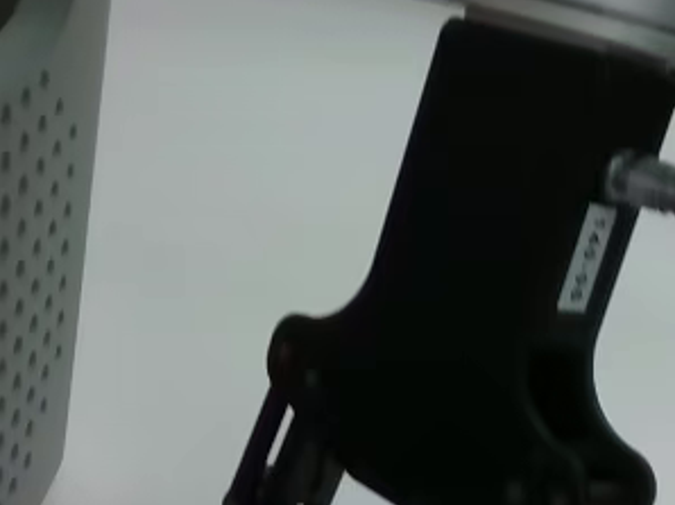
Distance of the surface at <506, 134> from the lens in mm? Reply in plain English.
It's about 237mm away.
How much distance separates the camera from the surface at <361, 7> in mm? Reply in plain English.
Its depth is about 778mm.
If I drew a straight line from the surface at <39, 388> to the surface at <155, 334>, how long would it be in mm? Reply in plain English.
132mm
Between the surface at <417, 245> and the surface at <413, 209>, what's the distance in mm? Reply in plain English.
Roughly 7mm.
Please report the distance between the lens and the surface at <155, 334>. [mm] Reply in plain English.
About 464mm from the camera.
The surface at <7, 193> — depth in mm? Reply in plain English.
About 279mm from the camera.
